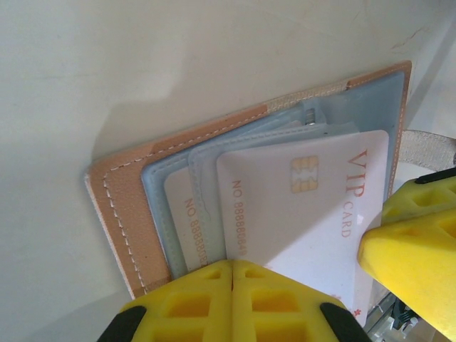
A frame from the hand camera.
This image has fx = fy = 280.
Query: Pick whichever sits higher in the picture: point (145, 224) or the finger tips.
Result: In the picture, point (145, 224) appears higher than the finger tips.
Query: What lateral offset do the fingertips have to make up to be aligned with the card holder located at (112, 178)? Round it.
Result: About 3 cm to the left.
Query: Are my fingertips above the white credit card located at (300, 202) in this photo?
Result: No.
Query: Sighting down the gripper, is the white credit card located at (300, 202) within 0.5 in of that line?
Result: No.
